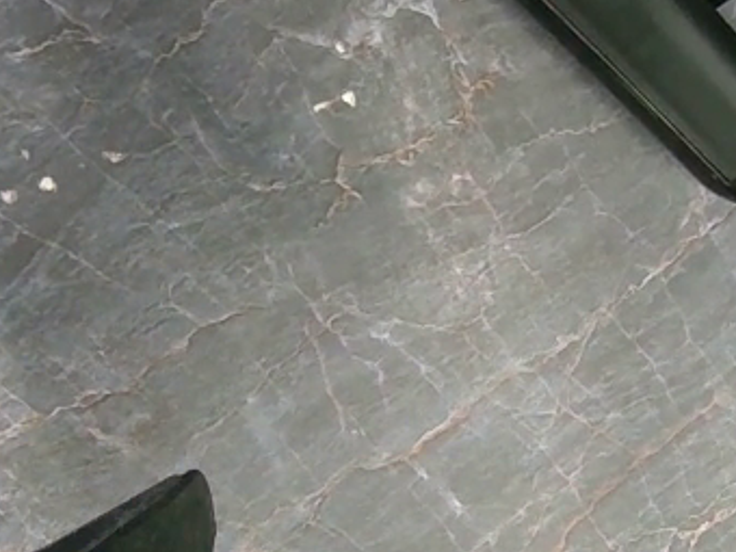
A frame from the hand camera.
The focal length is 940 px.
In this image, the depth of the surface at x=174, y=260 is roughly 7.9 in.
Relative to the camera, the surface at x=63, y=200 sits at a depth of 7.6 in.
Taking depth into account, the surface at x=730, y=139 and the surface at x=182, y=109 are 4.5 in apart.
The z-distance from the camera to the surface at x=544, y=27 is 7.6 in.
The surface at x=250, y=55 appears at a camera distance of 7.6 in.
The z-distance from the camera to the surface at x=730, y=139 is 7.9 in.
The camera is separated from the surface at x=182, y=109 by 7.6 in.
